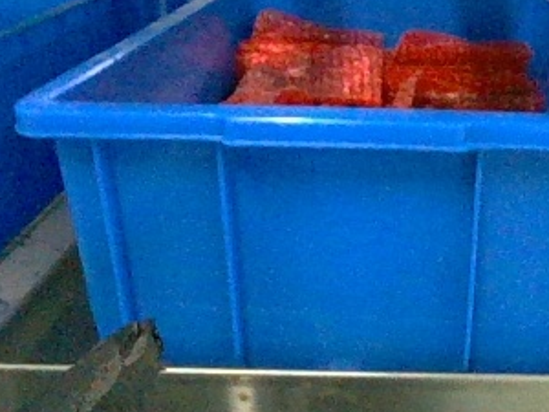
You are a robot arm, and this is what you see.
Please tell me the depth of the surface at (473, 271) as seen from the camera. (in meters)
About 0.400 m.

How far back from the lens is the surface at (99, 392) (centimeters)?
Roughly 8.7 cm.

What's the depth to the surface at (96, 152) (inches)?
It's about 16.0 in away.

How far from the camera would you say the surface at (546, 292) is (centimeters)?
About 40.3 cm.

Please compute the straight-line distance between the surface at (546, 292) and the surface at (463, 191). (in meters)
Roughly 0.081 m.

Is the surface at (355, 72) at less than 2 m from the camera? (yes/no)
Yes

